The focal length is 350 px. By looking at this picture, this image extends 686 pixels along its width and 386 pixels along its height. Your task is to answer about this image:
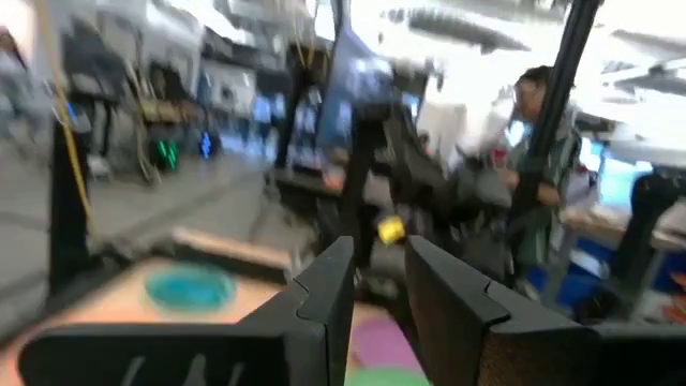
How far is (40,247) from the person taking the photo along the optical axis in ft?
7.700

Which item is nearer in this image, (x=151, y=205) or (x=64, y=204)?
(x=64, y=204)

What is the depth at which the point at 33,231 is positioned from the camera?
2527 mm

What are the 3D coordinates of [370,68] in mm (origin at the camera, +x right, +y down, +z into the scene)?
(100, -525, 1418)

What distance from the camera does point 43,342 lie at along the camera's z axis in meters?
0.034

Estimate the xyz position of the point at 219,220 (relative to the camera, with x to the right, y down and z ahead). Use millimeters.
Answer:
(-1317, 248, 3607)

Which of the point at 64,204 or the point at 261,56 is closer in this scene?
the point at 64,204

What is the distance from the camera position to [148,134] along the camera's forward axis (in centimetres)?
464.0

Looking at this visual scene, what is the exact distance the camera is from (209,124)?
5427 millimetres

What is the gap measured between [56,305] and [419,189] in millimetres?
549

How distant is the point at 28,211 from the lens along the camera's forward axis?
2.808m

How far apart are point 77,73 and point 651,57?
6697mm

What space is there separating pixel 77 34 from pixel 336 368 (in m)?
5.594

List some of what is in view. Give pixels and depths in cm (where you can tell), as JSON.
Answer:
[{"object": "teal plate", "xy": [190, 288], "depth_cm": 63.5}, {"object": "person", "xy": [547, 173]}]

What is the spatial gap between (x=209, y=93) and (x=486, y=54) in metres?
3.950

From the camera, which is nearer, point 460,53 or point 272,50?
point 460,53

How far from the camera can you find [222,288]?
2.170ft

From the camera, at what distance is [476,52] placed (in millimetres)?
4092
